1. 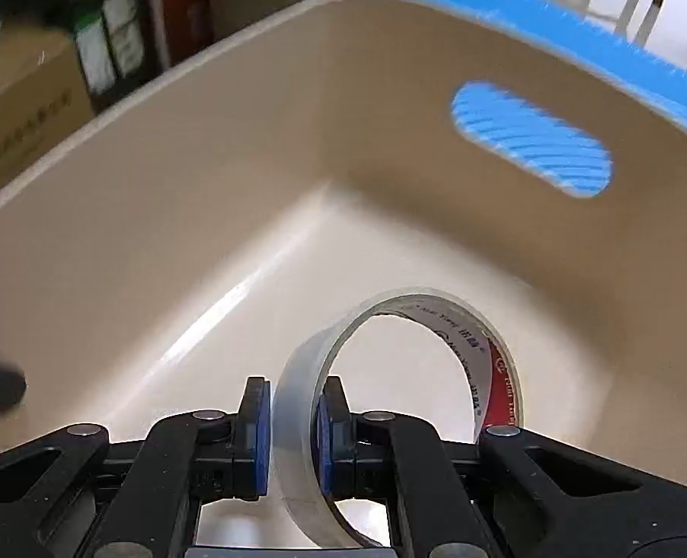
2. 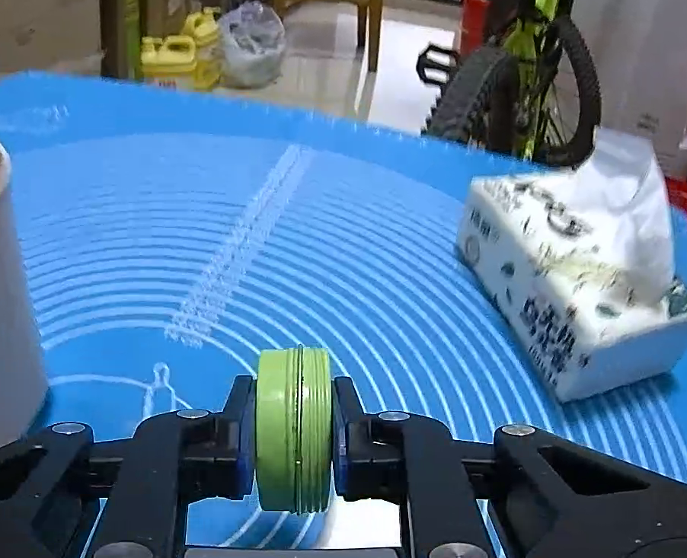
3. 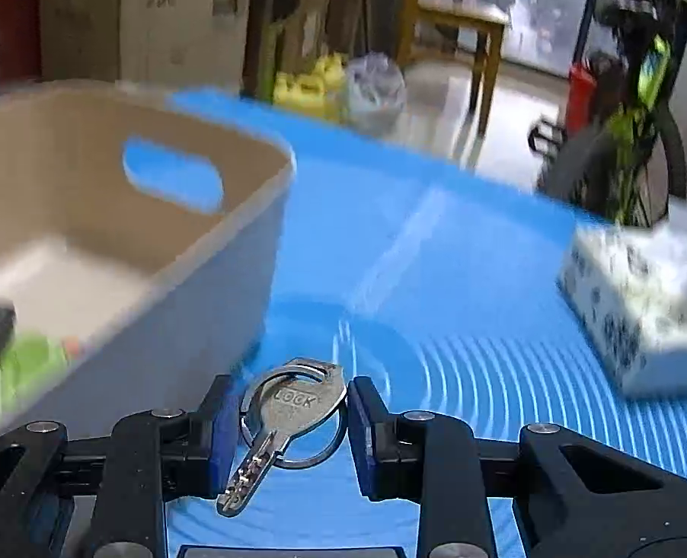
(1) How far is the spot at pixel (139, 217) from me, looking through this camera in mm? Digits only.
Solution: 360
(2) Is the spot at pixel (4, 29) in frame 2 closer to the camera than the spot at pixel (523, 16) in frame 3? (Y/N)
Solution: Y.
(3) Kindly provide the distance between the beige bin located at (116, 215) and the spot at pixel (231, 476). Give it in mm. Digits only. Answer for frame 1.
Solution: 128
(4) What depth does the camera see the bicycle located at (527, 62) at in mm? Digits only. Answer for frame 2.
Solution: 755
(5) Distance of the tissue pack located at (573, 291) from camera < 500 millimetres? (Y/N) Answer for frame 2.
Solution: Y.
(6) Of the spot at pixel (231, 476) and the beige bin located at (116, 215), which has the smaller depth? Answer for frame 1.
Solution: spot at pixel (231, 476)
